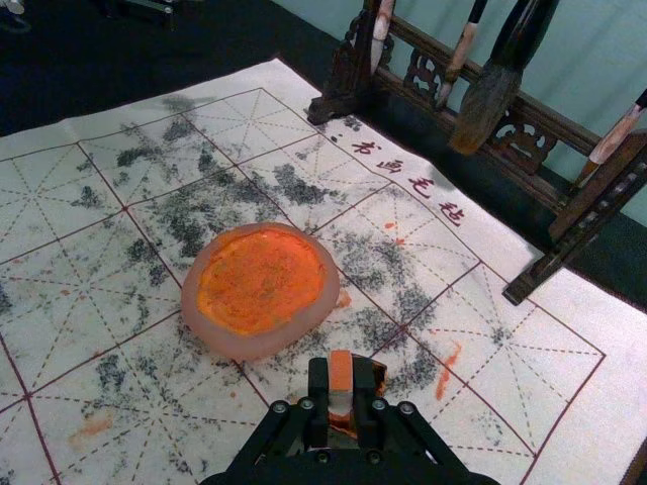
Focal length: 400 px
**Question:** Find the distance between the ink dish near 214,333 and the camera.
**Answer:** Looks like 233 mm.

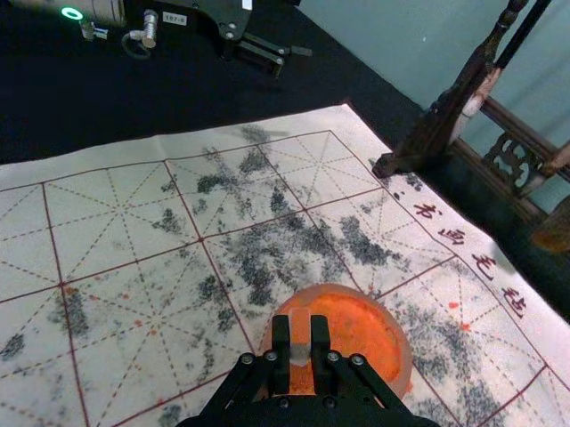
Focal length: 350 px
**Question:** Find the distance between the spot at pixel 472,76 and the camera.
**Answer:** Looks like 304 mm.

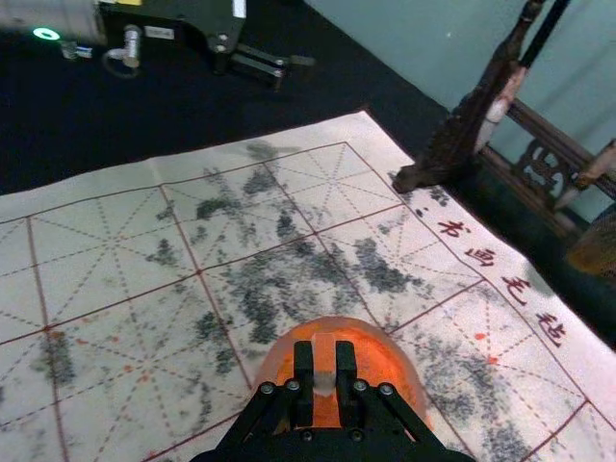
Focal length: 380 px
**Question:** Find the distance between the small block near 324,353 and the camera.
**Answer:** Looks like 151 mm.

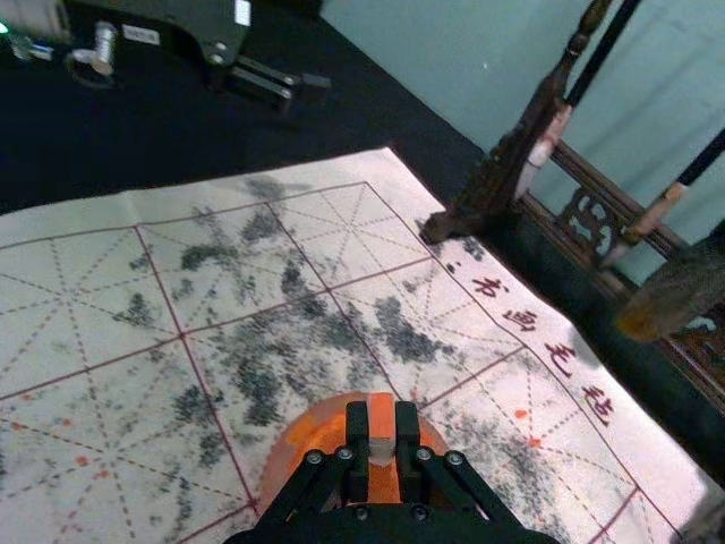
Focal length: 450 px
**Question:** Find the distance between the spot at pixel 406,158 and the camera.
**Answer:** Looks like 450 mm.

